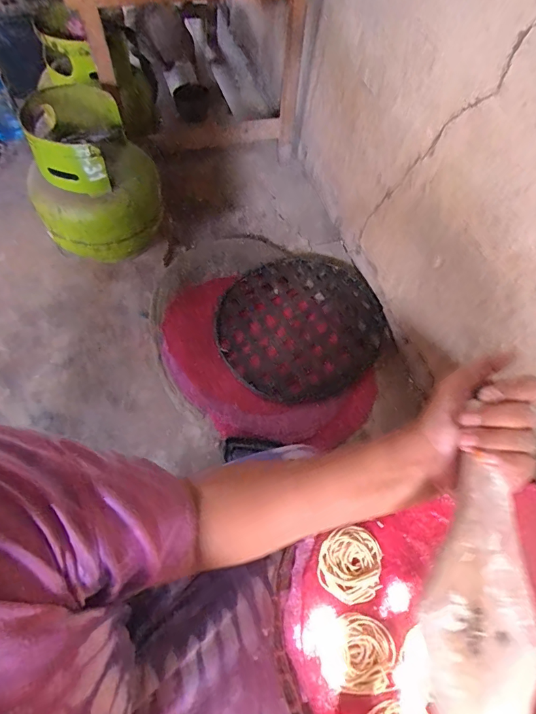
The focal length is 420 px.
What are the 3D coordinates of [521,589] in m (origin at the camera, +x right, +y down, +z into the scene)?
(0.157, 0.144, 0.260)

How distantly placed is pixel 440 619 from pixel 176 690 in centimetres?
29.9

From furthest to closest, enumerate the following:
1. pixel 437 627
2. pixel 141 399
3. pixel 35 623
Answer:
pixel 141 399
pixel 437 627
pixel 35 623

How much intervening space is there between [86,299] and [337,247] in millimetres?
597

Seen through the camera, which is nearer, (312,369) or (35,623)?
(35,623)

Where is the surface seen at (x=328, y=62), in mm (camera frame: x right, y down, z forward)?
(144, -694, 993)

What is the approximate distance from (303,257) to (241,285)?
7.14 inches

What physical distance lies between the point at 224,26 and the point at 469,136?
1.72 metres

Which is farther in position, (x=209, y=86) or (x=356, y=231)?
(x=209, y=86)

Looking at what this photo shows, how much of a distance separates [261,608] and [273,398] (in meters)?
0.39

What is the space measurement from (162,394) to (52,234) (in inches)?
15.31

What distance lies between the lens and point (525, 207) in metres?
0.55

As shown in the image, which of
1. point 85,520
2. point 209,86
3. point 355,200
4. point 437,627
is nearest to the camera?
point 85,520

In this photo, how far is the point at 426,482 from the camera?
0.33 m

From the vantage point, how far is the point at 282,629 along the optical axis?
418mm

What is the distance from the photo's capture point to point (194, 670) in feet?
1.42

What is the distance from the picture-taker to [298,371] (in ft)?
2.76

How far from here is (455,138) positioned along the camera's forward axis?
0.64m

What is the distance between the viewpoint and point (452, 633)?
0.842ft

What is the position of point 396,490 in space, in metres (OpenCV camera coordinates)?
(0.103, 0.107, 0.338)

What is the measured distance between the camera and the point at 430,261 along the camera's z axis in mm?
745

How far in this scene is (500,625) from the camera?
25.1 cm

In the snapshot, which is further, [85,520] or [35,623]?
[85,520]
